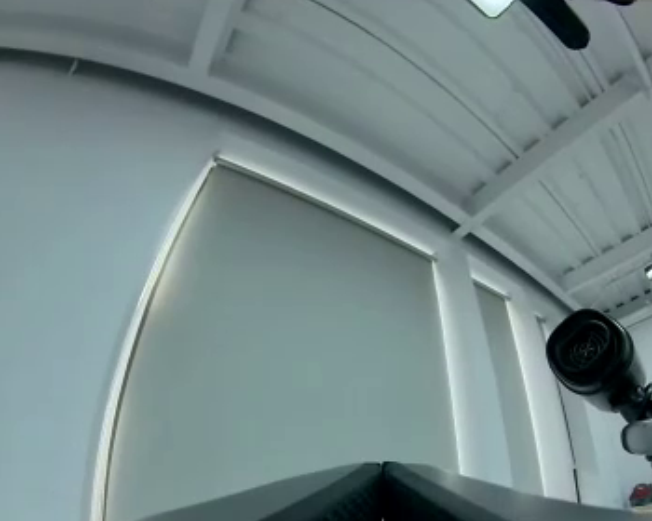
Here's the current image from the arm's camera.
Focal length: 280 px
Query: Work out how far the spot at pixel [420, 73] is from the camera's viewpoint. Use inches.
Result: 59.0 in
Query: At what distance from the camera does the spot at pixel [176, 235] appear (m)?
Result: 1.241 m
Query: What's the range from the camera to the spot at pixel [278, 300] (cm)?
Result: 128.8 cm
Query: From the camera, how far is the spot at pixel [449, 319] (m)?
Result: 1.733 m
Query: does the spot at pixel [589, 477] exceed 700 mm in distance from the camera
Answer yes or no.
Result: yes
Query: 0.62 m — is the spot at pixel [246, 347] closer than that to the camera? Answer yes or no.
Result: no
